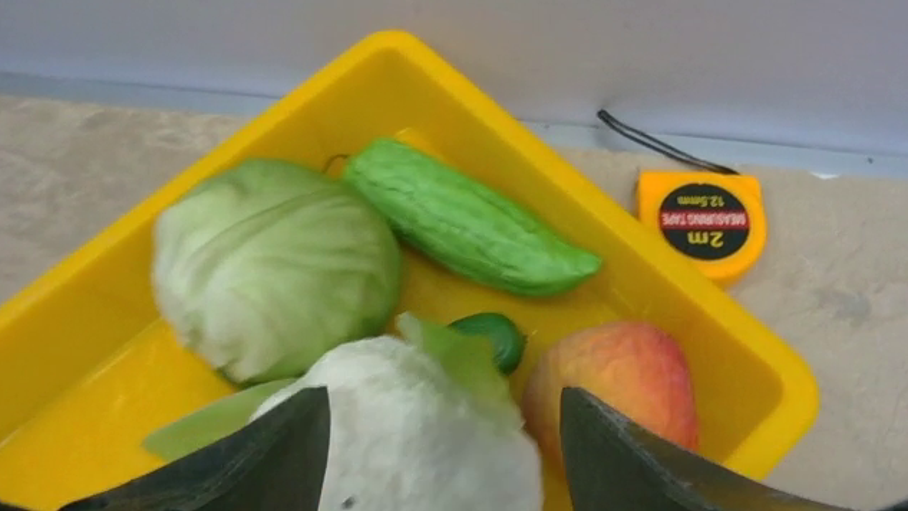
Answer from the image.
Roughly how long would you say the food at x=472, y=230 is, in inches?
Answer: 5 in
